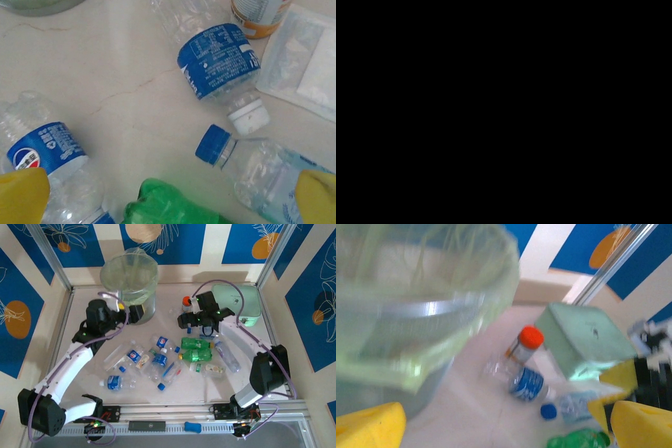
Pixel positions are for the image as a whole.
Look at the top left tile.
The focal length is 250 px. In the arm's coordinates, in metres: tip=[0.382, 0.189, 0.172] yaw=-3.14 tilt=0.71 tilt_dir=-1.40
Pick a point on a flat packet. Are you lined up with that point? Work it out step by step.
Flat packet: pixel (324, 68)
Going straight down, the gripper lands at: (194, 162)
Gap right in the picture: about 0.125 m
Gap up in the picture: about 0.089 m
Picture right, in the arm's axes = (cos(yaw), sin(yaw)) = (cos(-3.14), sin(-3.14)) = (-1.000, -0.002)
Picture up, in the arm's axes = (-sin(yaw), cos(yaw)) = (0.002, -1.000)
Move = gap right * picture right + gap up * picture up = 0.125 * (-1.000, -0.002) + 0.089 * (0.002, -1.000) = (-0.125, -0.089) m
New position = tip + move = (0.382, 0.189) + (-0.125, -0.089) = (0.257, 0.100) m
Distance to move = sqrt((-0.125)^2 + (-0.089)^2) = 0.153 m
Lined up (within 0.02 m)? 0.153 >= 0.02, so no
